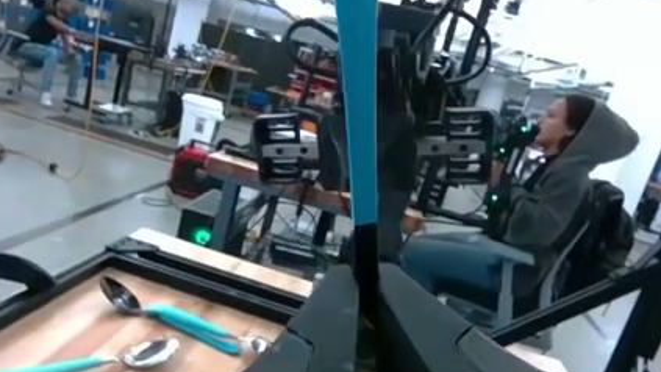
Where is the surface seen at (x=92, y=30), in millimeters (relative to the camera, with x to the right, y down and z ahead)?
(-2415, -1577, 5098)

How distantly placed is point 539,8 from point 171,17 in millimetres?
3646

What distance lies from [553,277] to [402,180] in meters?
1.62

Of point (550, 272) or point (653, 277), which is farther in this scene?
point (550, 272)

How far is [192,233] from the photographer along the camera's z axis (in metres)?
2.28

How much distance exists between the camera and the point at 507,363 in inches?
2.55

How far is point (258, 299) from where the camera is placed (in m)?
0.72

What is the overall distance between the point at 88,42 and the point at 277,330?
17.255 ft

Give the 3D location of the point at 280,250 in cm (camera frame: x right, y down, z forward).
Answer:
(-27.3, 35.4, 274.2)

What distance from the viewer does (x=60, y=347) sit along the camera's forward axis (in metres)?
0.52

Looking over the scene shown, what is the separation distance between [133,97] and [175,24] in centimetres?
92.0

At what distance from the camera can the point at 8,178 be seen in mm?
3387

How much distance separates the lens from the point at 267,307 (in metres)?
0.71

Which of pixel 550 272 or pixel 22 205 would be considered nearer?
pixel 550 272

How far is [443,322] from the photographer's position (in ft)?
0.25

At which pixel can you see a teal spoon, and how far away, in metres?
(353, 74), 0.087 metres

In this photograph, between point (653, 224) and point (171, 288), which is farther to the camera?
point (653, 224)

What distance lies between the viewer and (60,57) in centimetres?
516.4
